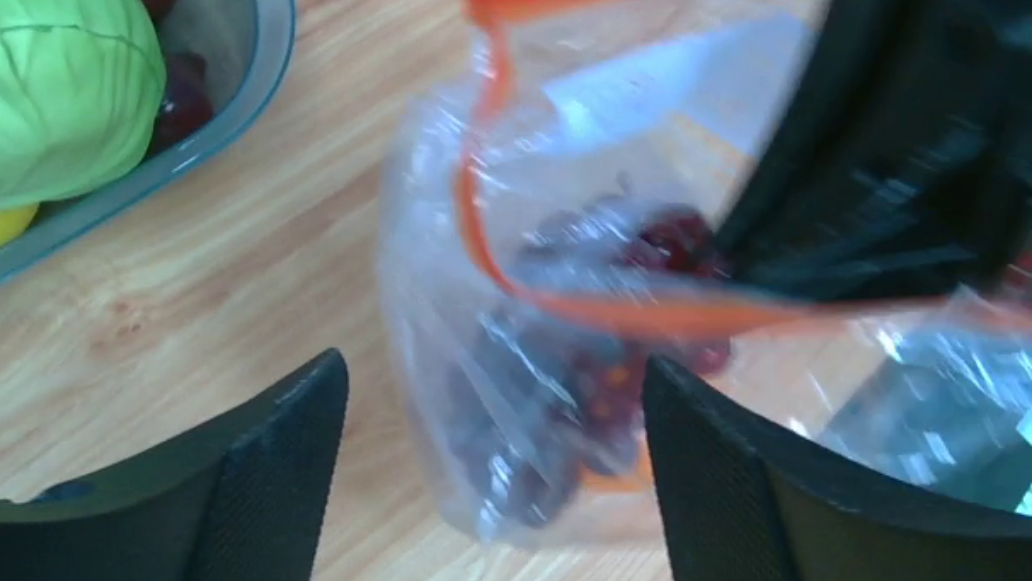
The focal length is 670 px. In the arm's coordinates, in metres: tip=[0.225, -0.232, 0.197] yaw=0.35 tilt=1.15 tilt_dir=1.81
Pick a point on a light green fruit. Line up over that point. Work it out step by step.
Light green fruit: pixel (53, 65)
Going straight down, the gripper lands at: (396, 425)
Error right in the picture ≈ -0.120 m
Error up in the picture ≈ 0.089 m
Picture right, in the arm's axes = (cos(yaw), sin(yaw)) = (cos(0.35), sin(0.35)) = (0.939, 0.343)
Picture up, in the arm's axes = (-sin(yaw), cos(yaw)) = (-0.343, 0.939)
Move = error right × picture right + error up × picture up = -0.120 × (0.939, 0.343) + 0.089 × (-0.343, 0.939) = (-0.143, 0.042) m
Target = tip + move = (0.225, -0.232) + (-0.143, 0.042) = (0.082, -0.190) m
Length of the move = √((-0.143)² + 0.042²) = 0.149 m
Lined up before moving (within 0.02 m)? 0.149 ≥ 0.02, so no
